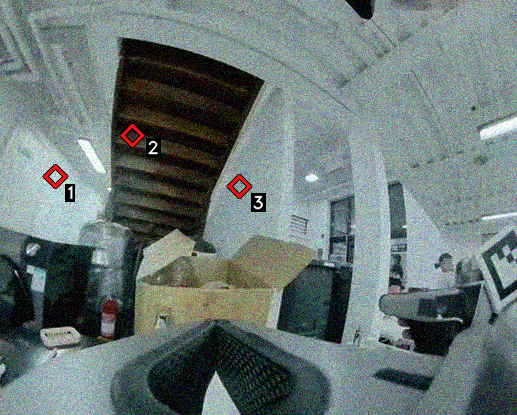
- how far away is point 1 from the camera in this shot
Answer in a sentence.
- It's roughly 1.76m from the lens.
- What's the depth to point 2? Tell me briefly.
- Roughly 1.53m from the viewpoint.
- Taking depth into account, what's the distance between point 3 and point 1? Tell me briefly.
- Best guess: 3.02m.
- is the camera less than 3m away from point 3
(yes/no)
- yes
